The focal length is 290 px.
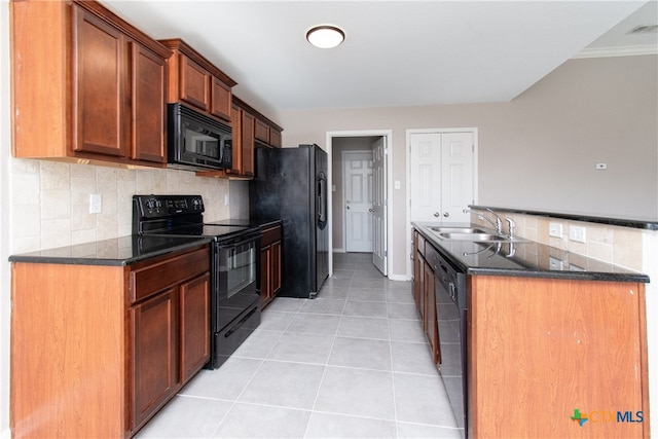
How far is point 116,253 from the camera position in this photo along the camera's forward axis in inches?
53.8

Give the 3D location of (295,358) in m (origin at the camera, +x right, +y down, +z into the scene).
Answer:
(-0.24, 1.00, 2.10)

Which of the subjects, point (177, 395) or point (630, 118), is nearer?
point (177, 395)

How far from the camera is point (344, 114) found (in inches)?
164

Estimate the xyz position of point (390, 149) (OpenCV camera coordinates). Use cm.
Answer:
(86, -99, 412)

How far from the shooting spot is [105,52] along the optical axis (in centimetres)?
146

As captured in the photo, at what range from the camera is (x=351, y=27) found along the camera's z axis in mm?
2141

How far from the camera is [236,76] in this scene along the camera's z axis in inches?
120

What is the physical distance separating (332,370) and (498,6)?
264cm

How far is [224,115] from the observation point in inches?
96.8

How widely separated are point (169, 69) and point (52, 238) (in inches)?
48.1

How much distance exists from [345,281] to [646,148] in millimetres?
4134

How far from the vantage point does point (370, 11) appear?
77.1 inches

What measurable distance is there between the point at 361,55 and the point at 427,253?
1.80 meters

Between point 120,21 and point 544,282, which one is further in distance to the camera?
point 120,21

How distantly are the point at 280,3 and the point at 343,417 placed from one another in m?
2.48

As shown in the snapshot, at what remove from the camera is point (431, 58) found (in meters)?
2.64

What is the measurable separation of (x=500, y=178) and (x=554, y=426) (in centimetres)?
340

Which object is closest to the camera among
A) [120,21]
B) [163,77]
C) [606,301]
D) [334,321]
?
[606,301]

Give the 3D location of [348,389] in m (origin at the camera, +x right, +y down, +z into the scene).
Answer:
(0.11, 1.02, 1.75)

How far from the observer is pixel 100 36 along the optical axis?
1.43m

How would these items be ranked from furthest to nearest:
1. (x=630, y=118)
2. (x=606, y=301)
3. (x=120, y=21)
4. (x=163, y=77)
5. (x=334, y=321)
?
(x=630, y=118), (x=334, y=321), (x=163, y=77), (x=120, y=21), (x=606, y=301)

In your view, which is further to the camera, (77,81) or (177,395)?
(177,395)
